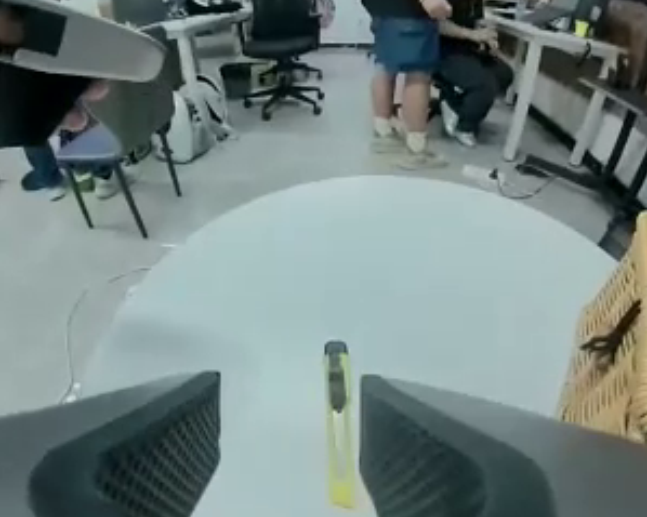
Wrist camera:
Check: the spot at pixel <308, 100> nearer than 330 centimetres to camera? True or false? True.
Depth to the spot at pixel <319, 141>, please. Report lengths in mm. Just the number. 2006
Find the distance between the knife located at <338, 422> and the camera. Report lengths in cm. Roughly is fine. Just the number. 19
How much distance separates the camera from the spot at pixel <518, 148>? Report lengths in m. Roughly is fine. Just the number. 1.94
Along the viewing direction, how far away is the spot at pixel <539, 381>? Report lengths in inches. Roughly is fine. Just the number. 9
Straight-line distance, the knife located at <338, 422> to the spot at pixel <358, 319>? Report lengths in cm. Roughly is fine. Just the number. 9
